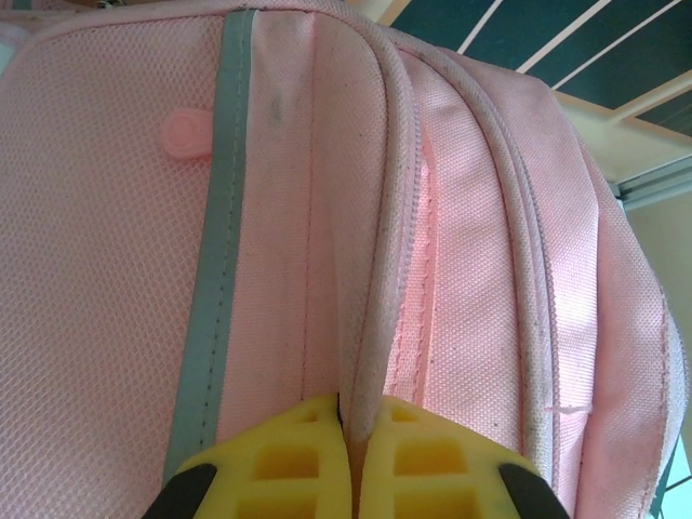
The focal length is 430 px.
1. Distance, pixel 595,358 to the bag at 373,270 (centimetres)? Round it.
About 8 centimetres
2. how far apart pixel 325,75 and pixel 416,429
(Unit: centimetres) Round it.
About 8 centimetres
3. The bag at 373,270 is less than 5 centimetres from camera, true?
Nope
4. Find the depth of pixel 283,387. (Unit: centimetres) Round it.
About 9 centimetres
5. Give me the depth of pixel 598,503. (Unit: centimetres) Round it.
About 12 centimetres
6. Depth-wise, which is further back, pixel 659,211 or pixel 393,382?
Pixel 659,211
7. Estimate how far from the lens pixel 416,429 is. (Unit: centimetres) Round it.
About 7 centimetres
